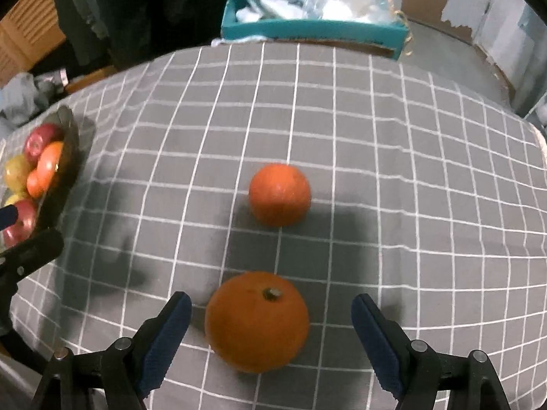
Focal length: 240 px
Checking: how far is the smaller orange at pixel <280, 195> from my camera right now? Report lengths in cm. 15.3 centimetres
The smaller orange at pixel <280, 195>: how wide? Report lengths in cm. 4.3 centimetres
